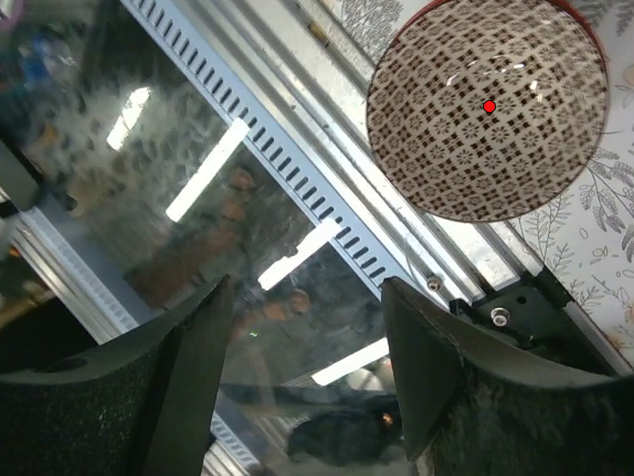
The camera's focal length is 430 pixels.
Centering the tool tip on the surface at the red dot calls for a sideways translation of 4 inches right.
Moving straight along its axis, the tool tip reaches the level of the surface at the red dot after 4 inches.
